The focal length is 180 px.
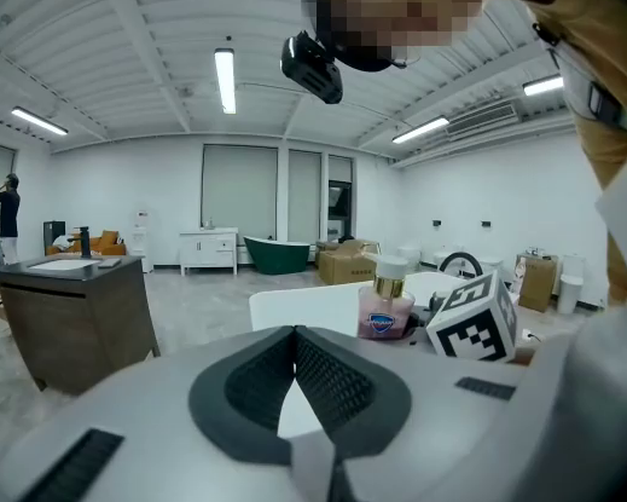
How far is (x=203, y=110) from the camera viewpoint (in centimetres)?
219.3

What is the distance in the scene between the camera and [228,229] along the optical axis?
118.77 inches

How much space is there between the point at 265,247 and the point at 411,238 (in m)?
3.621

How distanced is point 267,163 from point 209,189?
4.209 ft

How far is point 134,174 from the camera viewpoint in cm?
235.5

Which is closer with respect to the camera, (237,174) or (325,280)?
(325,280)

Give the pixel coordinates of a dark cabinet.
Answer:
[75,317]

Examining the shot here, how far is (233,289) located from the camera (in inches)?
91.65

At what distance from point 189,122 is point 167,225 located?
1982 millimetres

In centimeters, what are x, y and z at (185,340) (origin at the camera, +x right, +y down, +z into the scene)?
(-100.1, 74.2, 117.3)

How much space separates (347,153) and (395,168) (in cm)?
143.4

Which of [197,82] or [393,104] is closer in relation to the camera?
[197,82]

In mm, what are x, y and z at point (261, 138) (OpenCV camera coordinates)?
(-1015, -2292, 3195)

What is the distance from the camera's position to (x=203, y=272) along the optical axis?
2.903 metres

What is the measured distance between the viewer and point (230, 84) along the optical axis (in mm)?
1411

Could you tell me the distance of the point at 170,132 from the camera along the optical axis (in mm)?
2331

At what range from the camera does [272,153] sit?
3.380 m

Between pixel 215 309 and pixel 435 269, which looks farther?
pixel 435 269
